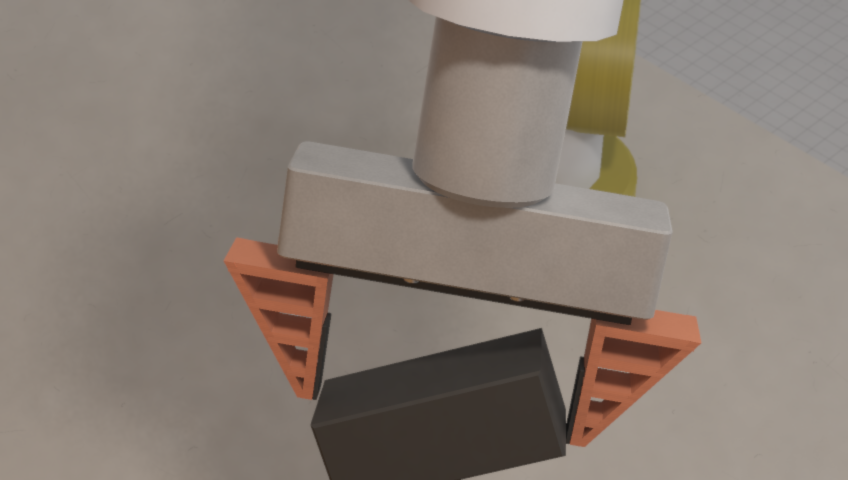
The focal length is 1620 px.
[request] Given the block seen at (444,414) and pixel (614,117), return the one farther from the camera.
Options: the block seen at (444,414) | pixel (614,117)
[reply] pixel (614,117)
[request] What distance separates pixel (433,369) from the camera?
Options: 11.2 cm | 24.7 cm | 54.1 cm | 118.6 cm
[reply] 54.1 cm
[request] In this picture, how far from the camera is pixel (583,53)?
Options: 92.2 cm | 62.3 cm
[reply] 92.2 cm
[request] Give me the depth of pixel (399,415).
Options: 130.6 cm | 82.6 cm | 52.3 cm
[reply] 52.3 cm
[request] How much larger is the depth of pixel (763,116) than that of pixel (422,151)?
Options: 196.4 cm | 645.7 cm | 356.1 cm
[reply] 196.4 cm
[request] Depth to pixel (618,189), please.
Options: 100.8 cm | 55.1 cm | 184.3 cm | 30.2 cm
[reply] 100.8 cm
